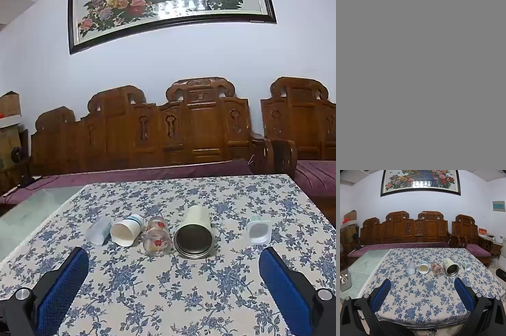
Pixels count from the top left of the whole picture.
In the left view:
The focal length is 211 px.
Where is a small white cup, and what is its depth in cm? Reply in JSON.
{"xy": [259, 231], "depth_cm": 47.1}
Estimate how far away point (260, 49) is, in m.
1.274
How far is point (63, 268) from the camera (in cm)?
8.8
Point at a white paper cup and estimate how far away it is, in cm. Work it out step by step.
Pixel: (126, 229)
Endpoints: (116, 243), (137, 214)
Apparent size = √((137 − 116)² + (243 − 214)²) = 36 px
True size ≈ 9.8 cm
Depth = focal length × true size ÷ apparent size = 211 × 9.8 ÷ 36 = 57.4 cm
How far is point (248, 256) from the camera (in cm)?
45.1
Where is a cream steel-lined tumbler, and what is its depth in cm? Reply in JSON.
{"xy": [195, 233], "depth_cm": 48.5}
